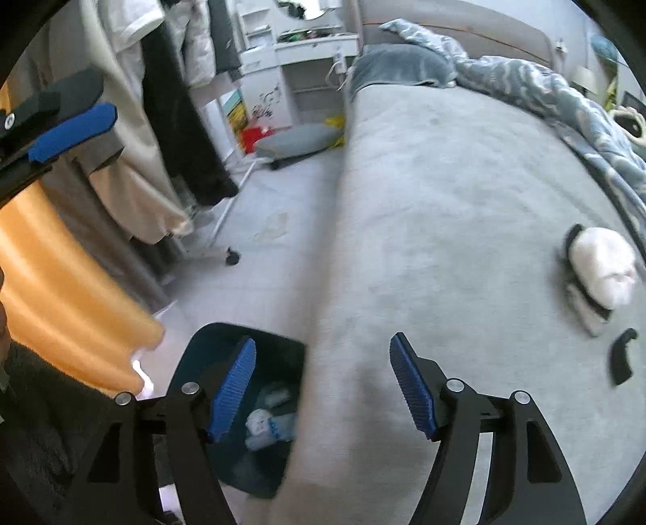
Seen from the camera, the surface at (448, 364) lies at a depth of 12.3 centimeters.
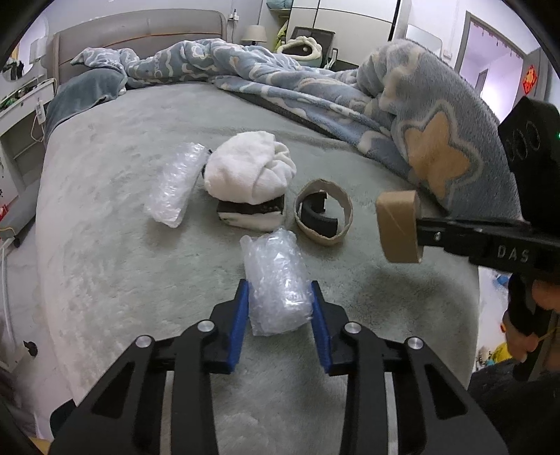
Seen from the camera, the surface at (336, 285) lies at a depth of 14.4 centimeters.
